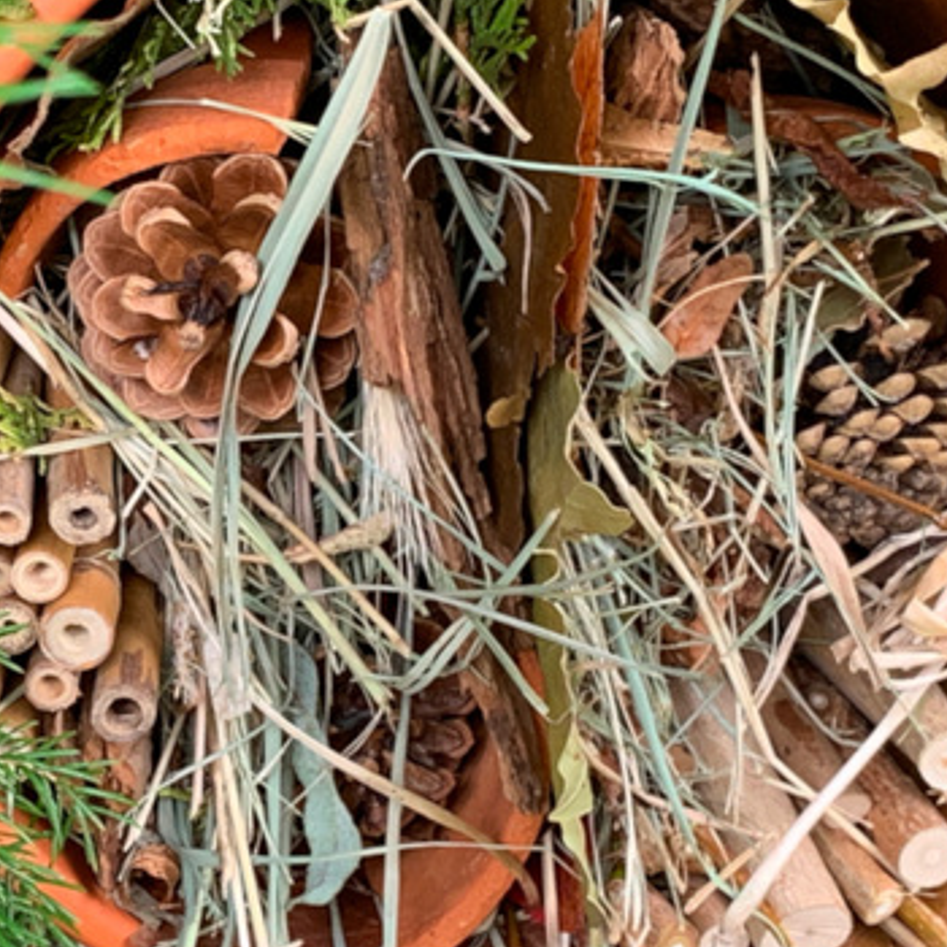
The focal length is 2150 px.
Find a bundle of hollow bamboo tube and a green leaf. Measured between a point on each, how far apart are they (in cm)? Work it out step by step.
Bundle of hollow bamboo tube: pixel (44, 580), depth ≈ 45.6 cm
Green leaf: pixel (320, 799), depth ≈ 47.9 cm
Offset in the image plane ≈ 7.9 cm
Depth offset = 47.9 − 45.6 = 2.3 cm
Total distance = √(offset in the image plane² + depth offset²) = √(7.9² + 2.3²) = 8.2 cm
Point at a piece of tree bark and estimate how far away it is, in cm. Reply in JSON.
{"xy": [409, 290], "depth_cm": 44.5}
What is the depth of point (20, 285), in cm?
45.1
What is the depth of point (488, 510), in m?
0.466
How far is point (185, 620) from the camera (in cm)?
47.5
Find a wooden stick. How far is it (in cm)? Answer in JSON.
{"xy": [761, 829], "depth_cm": 48.5}
